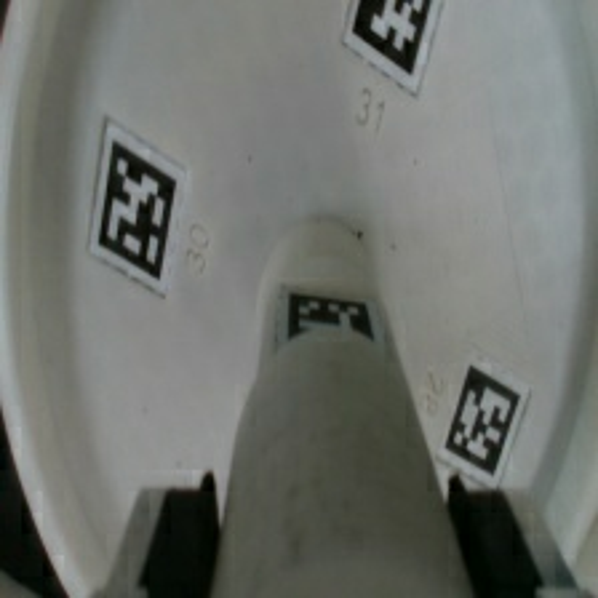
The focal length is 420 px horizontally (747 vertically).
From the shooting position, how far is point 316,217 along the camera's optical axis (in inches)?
5.56

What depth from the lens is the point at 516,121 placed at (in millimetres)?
137

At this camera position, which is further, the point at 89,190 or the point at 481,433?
the point at 481,433

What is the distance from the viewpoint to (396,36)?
0.131 meters

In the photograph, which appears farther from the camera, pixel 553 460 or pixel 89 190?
pixel 553 460

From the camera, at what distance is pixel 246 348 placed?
0.149m

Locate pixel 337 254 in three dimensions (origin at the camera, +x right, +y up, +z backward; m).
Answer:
(0.010, 0.006, -0.120)

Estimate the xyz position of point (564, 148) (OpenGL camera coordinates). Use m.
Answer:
(0.086, 0.027, -0.139)

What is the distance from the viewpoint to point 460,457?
160mm

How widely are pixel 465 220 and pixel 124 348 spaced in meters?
0.120

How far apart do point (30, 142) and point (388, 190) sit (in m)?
0.112

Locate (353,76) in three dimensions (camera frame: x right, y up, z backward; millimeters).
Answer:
(16, 39, -133)

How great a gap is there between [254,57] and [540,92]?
0.091m

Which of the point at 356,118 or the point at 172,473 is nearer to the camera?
the point at 356,118

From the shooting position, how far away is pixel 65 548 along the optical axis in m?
0.145

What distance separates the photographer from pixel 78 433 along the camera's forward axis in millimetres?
151

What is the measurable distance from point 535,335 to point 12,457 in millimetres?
192

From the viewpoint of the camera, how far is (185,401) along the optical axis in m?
0.152

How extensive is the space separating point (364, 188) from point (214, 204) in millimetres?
50

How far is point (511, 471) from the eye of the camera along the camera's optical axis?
0.162m

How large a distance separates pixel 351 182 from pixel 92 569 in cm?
11.9
